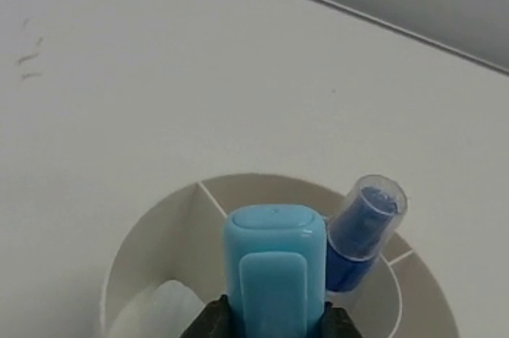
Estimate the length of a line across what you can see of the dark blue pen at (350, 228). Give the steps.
Actual span: about 1.9 cm
Edge pixels: (334, 218), (381, 249)
Span in pixels = sqrt((381 - 334)^2 + (249 - 218)^2) = 56 px
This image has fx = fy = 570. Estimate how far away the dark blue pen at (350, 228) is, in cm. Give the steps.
Depth = focal length * actual span / span in pixels = 570 * 1.9 / 56 = 19.3 cm
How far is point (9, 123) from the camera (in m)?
0.340
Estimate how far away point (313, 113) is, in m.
0.461
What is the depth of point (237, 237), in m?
0.130
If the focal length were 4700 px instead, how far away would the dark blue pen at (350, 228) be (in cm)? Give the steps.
Depth = focal length * actual span / span in pixels = 4700 * 1.9 / 56 = 159.5 cm
